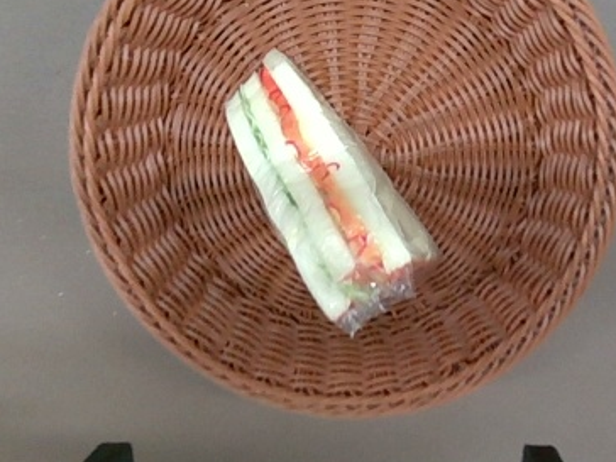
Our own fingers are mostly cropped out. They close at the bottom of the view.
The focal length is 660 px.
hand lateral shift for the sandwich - 12mm left
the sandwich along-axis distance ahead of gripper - 145mm
